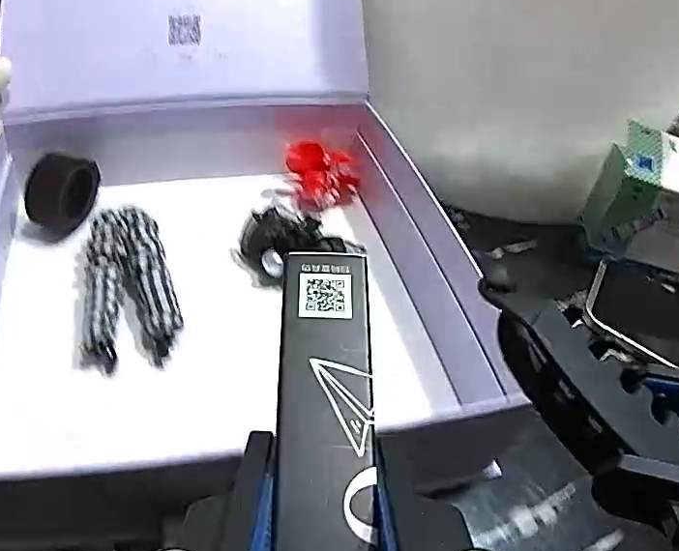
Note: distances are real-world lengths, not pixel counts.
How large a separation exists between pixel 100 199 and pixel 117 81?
0.07m

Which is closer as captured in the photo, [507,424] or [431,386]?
[507,424]

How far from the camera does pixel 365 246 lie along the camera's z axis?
0.31 meters

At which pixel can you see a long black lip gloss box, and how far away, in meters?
(327, 467), 0.103 meters

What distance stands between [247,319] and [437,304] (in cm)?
9.4

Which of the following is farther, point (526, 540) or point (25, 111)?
point (25, 111)

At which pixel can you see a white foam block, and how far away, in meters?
(535, 3), 0.305 meters

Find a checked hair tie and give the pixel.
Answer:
[126,288]

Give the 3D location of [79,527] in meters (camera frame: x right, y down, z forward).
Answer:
(-0.093, 0.091, 0.186)

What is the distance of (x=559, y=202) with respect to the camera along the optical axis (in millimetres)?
380

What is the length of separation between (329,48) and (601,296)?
22.4 cm

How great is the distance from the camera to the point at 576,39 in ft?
1.02

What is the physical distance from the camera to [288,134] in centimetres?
35.7

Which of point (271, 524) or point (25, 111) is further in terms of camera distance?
point (25, 111)

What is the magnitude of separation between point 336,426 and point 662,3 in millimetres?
317

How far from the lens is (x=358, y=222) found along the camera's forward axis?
356mm

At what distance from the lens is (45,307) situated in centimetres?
27.0

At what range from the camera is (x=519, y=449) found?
260 mm

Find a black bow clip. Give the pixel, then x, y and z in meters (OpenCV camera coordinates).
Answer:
(269, 240), at (-0.036, -0.018, 0.300)

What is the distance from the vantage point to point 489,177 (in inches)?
14.55

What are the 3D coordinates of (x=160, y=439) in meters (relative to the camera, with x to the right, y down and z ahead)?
(-0.074, 0.068, 0.232)

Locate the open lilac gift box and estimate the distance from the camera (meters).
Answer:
(187, 477), 0.177 meters

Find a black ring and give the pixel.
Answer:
(63,193)
